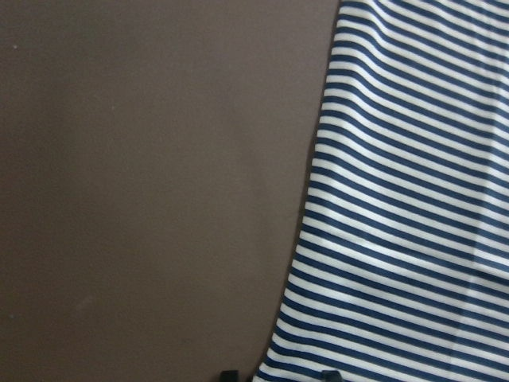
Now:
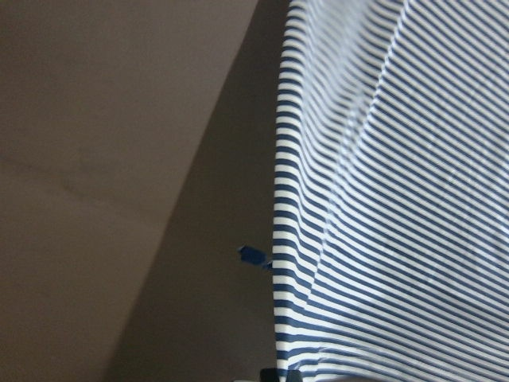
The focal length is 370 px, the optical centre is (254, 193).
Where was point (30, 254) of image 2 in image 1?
out of view
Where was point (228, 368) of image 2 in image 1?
out of view
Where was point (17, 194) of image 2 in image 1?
out of view
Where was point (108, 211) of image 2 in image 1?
out of view
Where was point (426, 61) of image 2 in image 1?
out of view
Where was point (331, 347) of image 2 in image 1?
out of view
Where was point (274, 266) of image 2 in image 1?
moved
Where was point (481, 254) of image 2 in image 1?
out of view
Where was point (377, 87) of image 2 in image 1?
out of view
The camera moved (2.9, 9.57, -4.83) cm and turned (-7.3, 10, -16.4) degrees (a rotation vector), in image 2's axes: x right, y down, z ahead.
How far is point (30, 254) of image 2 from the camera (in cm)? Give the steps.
In image 1: out of view, so can't triangulate
Estimated depth ≈ 20.6 cm
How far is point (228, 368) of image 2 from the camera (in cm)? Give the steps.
In image 1: out of view, so can't triangulate
Estimated depth ≈ 25.1 cm
